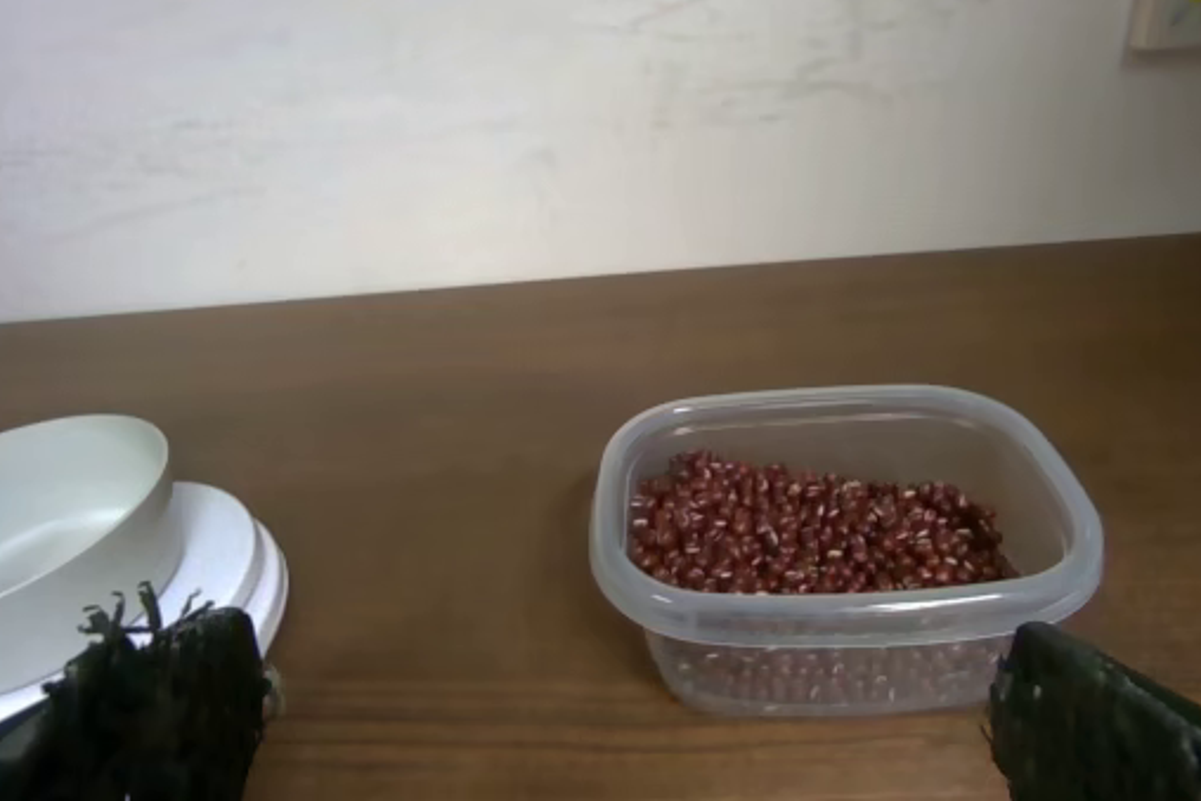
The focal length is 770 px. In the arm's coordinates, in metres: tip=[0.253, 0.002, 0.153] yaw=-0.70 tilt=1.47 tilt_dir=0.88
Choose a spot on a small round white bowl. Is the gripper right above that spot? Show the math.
Small round white bowl: pixel (27, 528)
Spot straight below the gripper: below the image
Error right in the image: about -0.276 m
Error up in the image: about 0.182 m
Image right, in the arm's axes = (cos(yaw), sin(yaw)) = (cos(-0.70), sin(-0.70)) = (0.765, -0.644)
Image up, in the arm's axes = (-sin(yaw), cos(yaw)) = (0.644, 0.765)
Move = error right * image right + error up * image up = -0.276 * (0.765, -0.644) + 0.182 * (0.644, 0.765) = (-0.094, 0.317) m
Target = tip + move = (0.253, 0.002) + (-0.094, 0.317) = (0.159, 0.319) m
Length of the move = sqrt((-0.094)^2 + 0.317^2) = 0.331 m
Lined up (within 0.02 m)? 0.331 >= 0.02, so no
